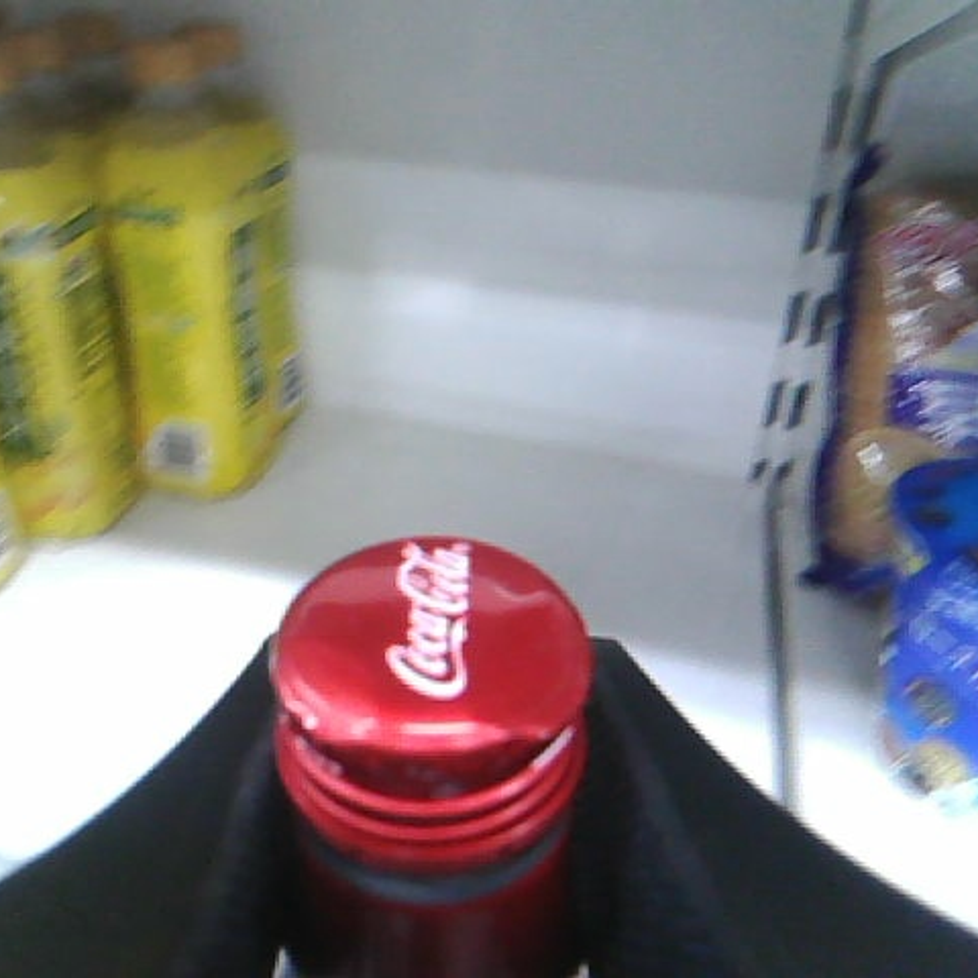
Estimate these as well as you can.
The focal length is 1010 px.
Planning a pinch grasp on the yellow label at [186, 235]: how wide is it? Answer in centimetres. 6.3 centimeters
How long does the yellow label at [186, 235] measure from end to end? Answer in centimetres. 16.6 centimeters
